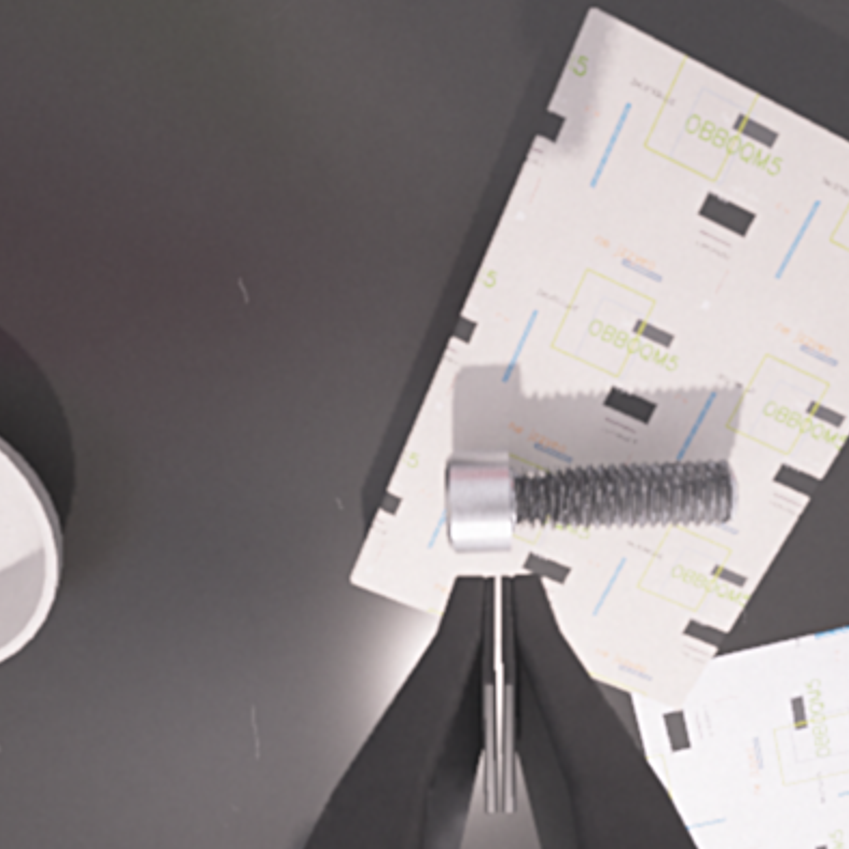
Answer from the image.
What's the straight-line gap from fingertip to the book near 666,341 (meters)? Answer in JSON.
=> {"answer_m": 0.112}
What's the offset between my fingertips and the bolt near 576,496, per axis of my own frame (meters)? Answer in JSON. Use signs: + is right and down and forward.
=> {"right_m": 0.022, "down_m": -0.002, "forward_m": 0.069}
The spot at pixel 533,42: left or right of the hand? Answer in JSON.
=> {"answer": "right"}
Is the target, the spot at pixel 703,134, left or right of where the fingers are? Answer in JSON.
=> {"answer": "right"}
In the camera's picture, would you move the gripper up or down to point at the spot at pixel 703,134? Answer in JSON.
=> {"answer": "up"}
Distance the end effector must still advance to draw level with the spot at pixel 533,42 (meters)? Answer in JSON.
=> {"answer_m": 0.117}
